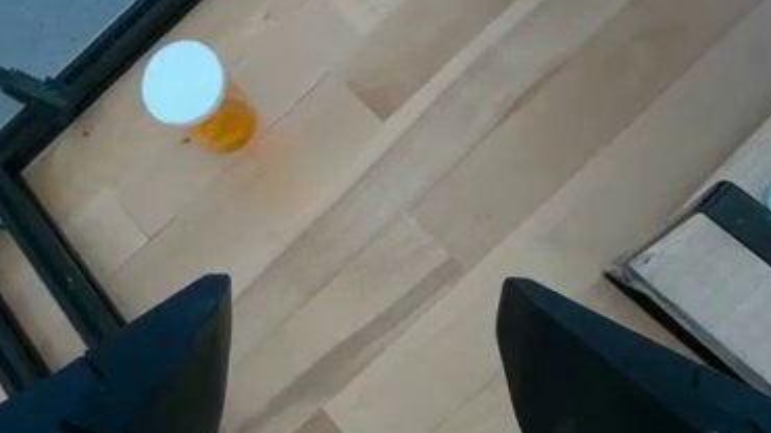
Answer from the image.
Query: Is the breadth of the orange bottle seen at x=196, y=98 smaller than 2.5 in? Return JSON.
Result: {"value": true}
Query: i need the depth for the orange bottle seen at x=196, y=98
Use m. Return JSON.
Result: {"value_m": 0.344}
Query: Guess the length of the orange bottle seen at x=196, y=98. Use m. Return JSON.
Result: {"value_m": 0.071}
